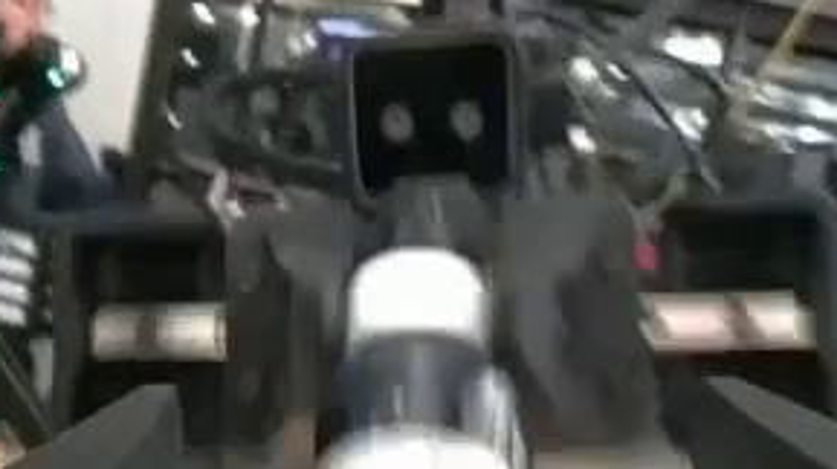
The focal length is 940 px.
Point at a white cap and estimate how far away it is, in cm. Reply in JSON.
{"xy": [418, 285], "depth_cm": 15.6}
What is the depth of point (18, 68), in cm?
167.4
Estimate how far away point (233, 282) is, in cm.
21.2
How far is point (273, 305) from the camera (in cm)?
20.5
